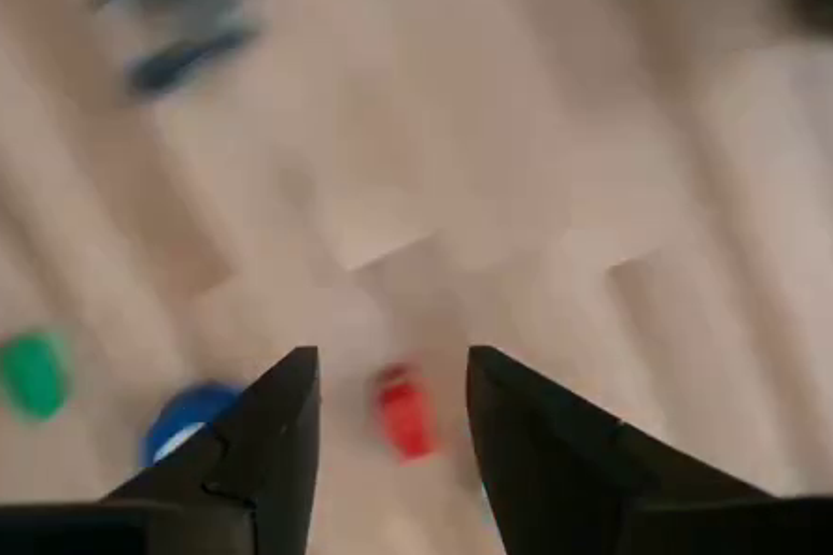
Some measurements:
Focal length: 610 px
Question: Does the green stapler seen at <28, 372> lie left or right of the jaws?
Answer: Left

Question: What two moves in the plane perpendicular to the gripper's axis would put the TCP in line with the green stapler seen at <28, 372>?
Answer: Left by 15.0 cm, down by 8.2 cm

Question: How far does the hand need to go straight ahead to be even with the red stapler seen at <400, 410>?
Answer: 11.9 cm

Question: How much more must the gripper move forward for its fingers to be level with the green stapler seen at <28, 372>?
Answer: 13.7 cm

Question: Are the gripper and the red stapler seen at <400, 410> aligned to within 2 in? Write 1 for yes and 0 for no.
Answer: 0

